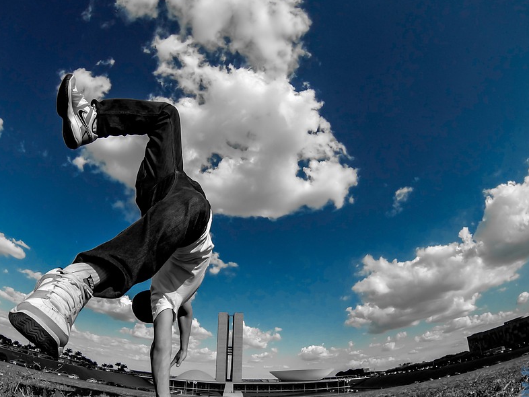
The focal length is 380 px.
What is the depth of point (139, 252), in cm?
133.9
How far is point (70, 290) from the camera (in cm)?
124.3
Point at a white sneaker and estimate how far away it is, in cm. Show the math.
Position in the image: (51, 310)
Endpoints: (31, 341), (74, 275)
Size in the image = sqrt((74 - 31)^2 + (341 - 275)^2) = 79 px
Actual size ≈ 25.4 cm
Depth = focal length * actual size / size in the image = 380 * 25.4 / 79 = 122.2 cm
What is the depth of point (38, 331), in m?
1.19
